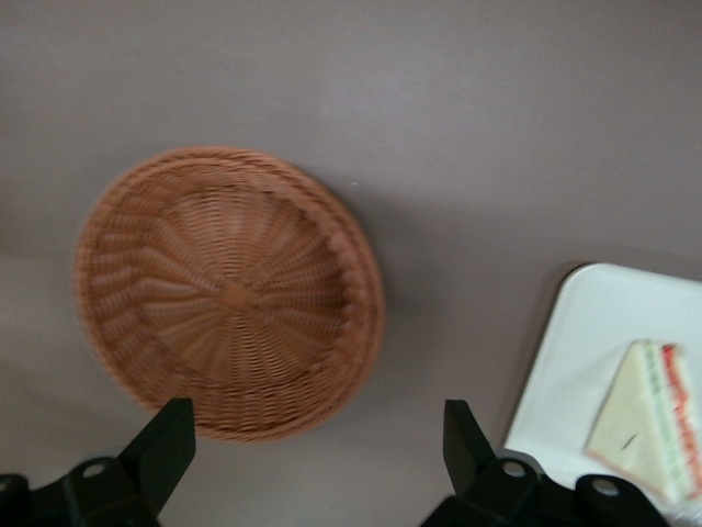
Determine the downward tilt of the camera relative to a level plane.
74°

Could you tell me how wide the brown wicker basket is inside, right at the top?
0.273 m

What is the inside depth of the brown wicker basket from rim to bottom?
0.048 m

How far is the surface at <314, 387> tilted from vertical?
39°

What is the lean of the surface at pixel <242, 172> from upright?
29°

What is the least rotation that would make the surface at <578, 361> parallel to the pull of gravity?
89°

